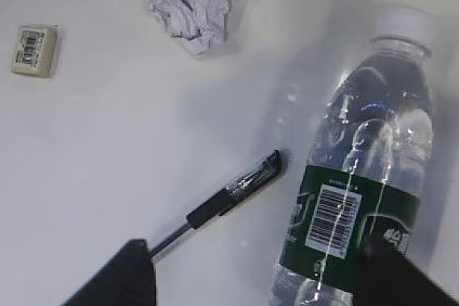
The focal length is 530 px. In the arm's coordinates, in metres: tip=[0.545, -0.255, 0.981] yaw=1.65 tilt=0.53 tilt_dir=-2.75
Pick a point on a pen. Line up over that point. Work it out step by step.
Pen: pixel (218, 205)
Spot straight below the gripper: (298, 214)
Error right in the image ≈ -0.051 m
Error up in the image ≈ 0.003 m
Image right, in the arm's axes = (cos(yaw), sin(yaw)) = (cos(1.65), sin(1.65)) = (-0.079, 0.997)
Image up, in the arm's axes = (-sin(yaw), cos(yaw)) = (-0.997, -0.079)
Move = error right × image right + error up × image up = -0.051 × (-0.079, 0.997) + 0.003 × (-0.997, -0.079) = (0.001, -0.051) m
Target = tip + move = (0.545, -0.255) + (0.001, -0.051) = (0.546, -0.306) m
Distance to move = √(0.001² + (-0.051)²) = 0.051 m
Already lined up (within 0.02 m)? 0.051 ≥ 0.02, so no
